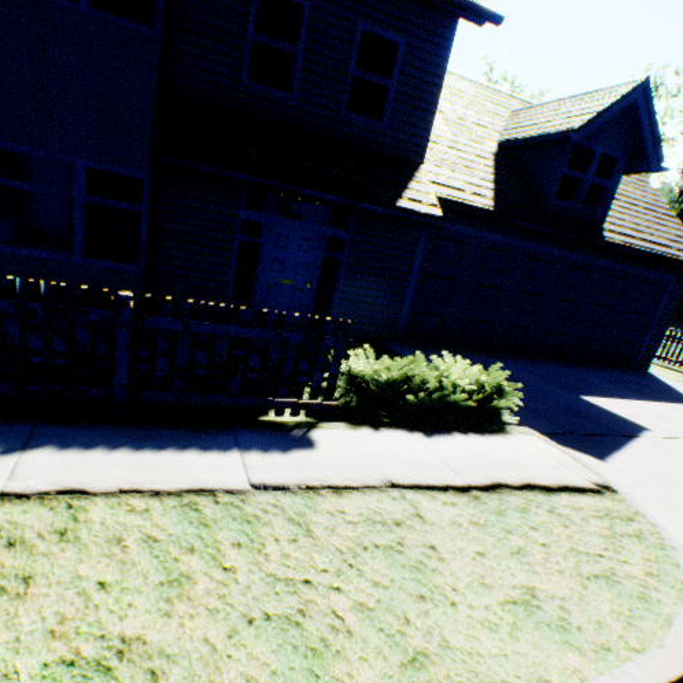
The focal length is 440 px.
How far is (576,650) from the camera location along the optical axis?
8.66 ft

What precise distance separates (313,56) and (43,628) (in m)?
9.60

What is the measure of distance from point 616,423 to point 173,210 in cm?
913

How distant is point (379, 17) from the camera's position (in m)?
9.00

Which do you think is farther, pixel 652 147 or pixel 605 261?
pixel 605 261

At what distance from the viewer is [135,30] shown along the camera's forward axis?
21.8 feet

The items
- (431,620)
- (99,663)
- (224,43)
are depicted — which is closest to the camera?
(99,663)

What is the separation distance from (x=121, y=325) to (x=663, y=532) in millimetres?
5608

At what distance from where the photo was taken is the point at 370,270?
1042 centimetres

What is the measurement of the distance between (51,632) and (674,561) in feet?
15.6

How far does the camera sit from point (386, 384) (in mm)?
5741

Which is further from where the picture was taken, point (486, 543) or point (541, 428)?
point (541, 428)

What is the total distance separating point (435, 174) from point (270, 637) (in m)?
10.4

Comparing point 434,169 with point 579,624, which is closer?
point 579,624

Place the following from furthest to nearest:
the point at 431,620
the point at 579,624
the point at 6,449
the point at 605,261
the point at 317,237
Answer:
the point at 605,261, the point at 317,237, the point at 6,449, the point at 579,624, the point at 431,620

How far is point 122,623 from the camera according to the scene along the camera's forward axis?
209cm

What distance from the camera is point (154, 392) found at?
14.6 ft

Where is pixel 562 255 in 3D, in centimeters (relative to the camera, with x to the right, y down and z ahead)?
(585, -221, 1240)

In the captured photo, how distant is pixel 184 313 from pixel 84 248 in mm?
4038

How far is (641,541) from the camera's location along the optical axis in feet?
13.5

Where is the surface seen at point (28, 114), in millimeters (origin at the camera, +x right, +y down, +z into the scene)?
(-4605, -3292, 6396)

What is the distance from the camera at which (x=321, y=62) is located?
882 centimetres

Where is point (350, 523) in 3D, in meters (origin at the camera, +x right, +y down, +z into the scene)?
(0.06, 1.44, 3.36)
